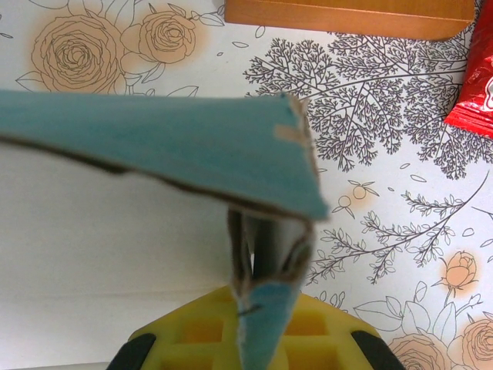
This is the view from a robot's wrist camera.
To line the gripper up with the wooden block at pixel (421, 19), it needs to move 3.2 in right.
The arm's lateral step to align the jaws with the red packet is 4.4 in right.
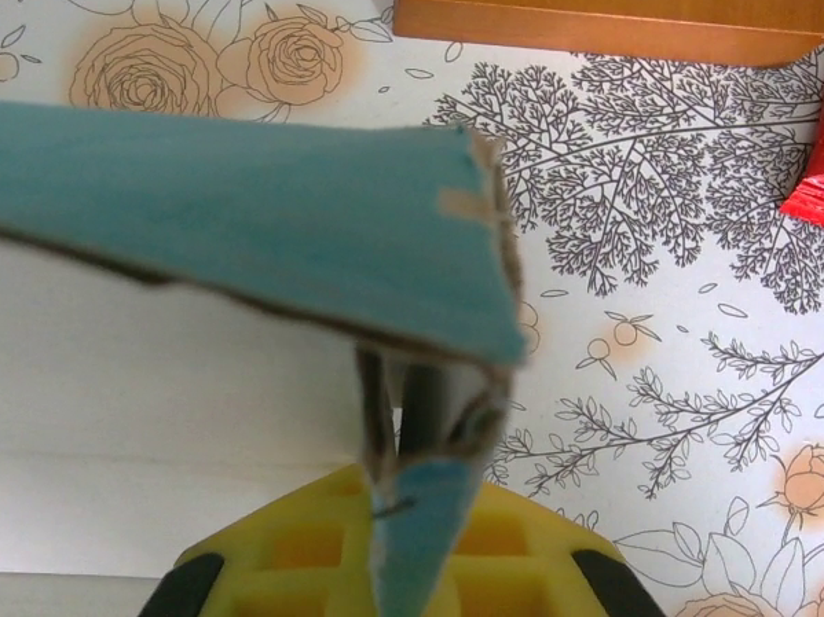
To line the gripper up with the wooden block, it needs to move 3.6 in right.
The arm's lateral step to align the jaws with the red packet is 4.7 in right.
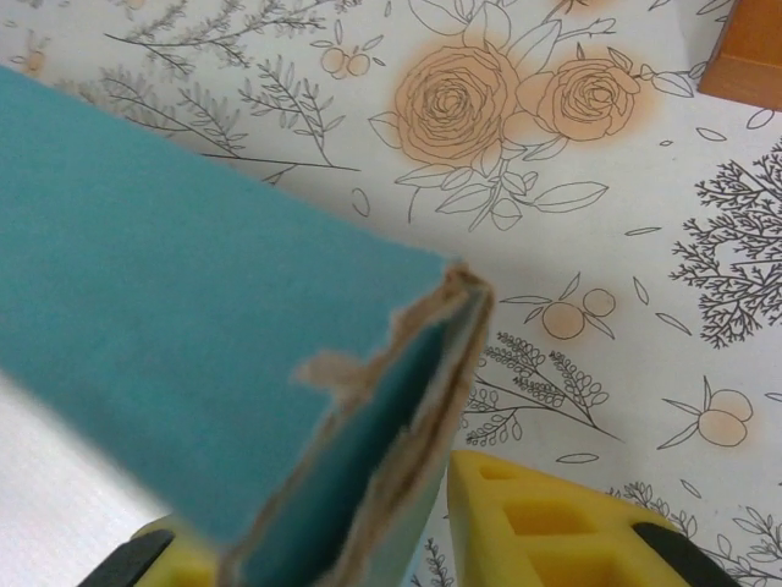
To line the gripper up with the wooden block at pixel (742, 73), it needs to move 3.5 in right.
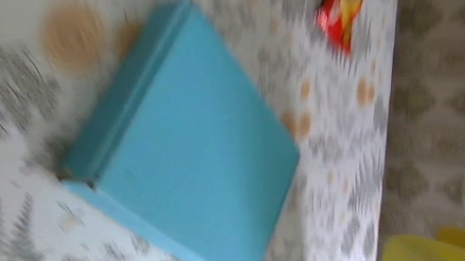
To line the gripper up with the red snack packet, it needs to move 7.1 in right.
